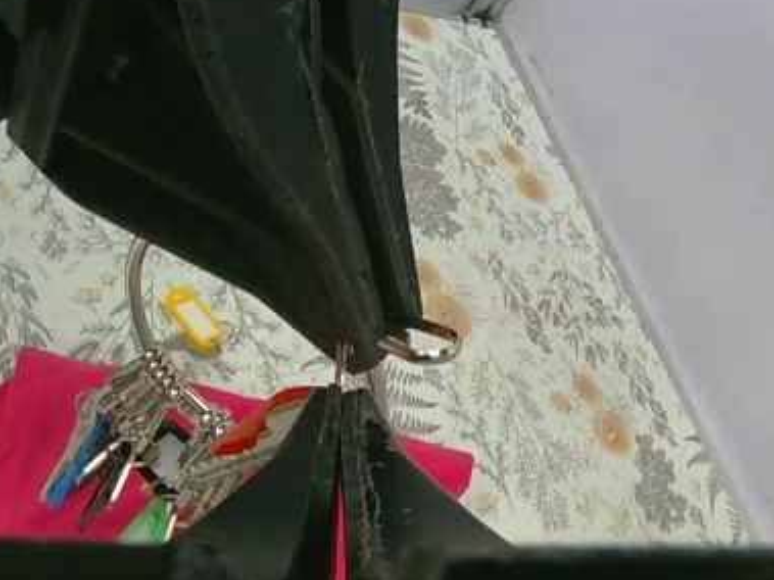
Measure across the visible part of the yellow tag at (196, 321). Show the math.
True size ≈ 4.9 cm
Endpoints: (171, 290), (216, 345)
Apparent size = sqrt((216 - 171)^2 + (345 - 290)^2) = 71 px
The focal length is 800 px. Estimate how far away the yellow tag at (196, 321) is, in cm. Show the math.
Distance from the camera = focal length * true size / apparent size = 800 * 4.9 / 71 = 55.2 cm
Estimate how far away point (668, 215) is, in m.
0.779
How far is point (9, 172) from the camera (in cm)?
52.3
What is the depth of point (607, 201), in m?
0.839
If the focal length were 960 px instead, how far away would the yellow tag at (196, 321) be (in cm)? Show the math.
Distance from the camera = focal length * true size / apparent size = 960 * 4.9 / 71 = 66.3 cm
